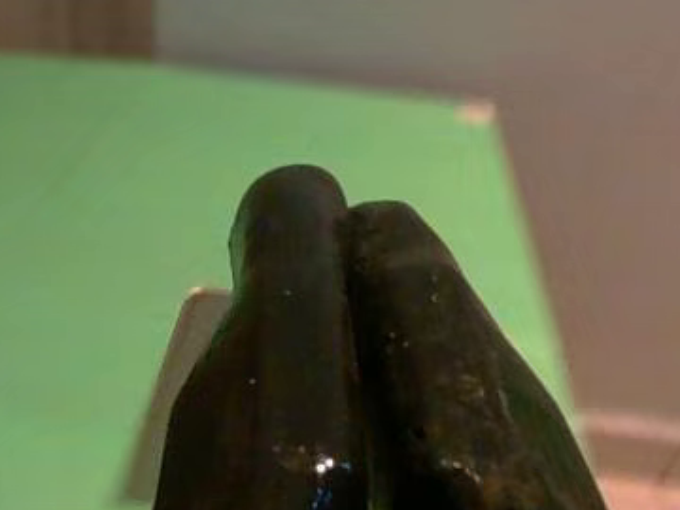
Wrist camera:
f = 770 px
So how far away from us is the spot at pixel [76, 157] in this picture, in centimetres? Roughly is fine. 51cm
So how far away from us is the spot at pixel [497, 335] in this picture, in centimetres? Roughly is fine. 7cm
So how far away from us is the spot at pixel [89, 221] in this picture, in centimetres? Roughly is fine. 46cm
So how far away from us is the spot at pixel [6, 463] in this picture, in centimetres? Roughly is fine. 32cm
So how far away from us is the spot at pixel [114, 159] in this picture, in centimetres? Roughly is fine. 52cm
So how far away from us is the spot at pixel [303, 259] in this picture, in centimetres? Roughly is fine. 7cm
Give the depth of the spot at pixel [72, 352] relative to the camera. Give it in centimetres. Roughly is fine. 37cm
